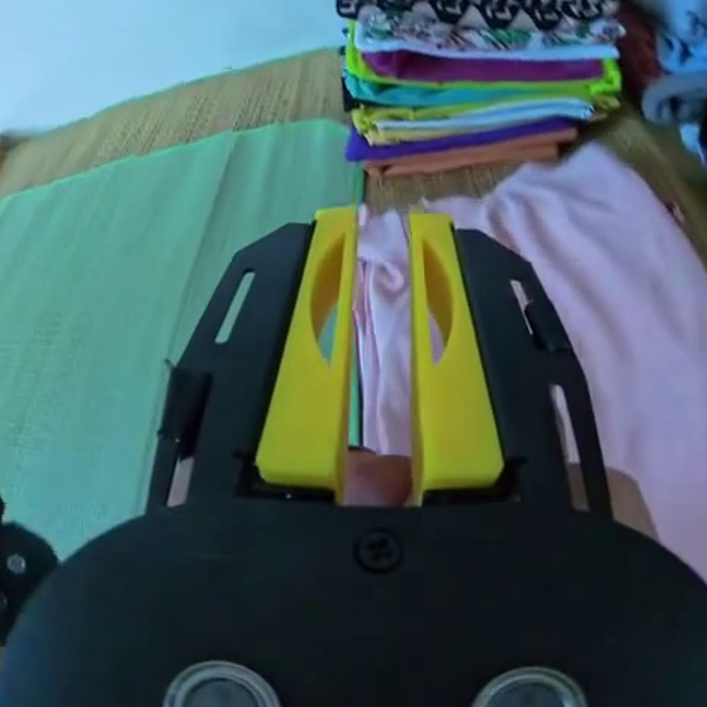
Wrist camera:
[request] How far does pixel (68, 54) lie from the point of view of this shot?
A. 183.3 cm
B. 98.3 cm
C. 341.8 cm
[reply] B. 98.3 cm
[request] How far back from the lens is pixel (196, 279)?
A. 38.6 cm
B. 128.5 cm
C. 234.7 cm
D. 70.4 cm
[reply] D. 70.4 cm
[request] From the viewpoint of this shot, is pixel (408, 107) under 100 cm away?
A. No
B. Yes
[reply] B. Yes
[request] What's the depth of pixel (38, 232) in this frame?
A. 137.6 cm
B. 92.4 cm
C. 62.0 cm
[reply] B. 92.4 cm
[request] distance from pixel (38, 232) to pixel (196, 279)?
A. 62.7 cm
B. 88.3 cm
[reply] A. 62.7 cm
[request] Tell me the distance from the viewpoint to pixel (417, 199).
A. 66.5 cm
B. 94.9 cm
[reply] A. 66.5 cm
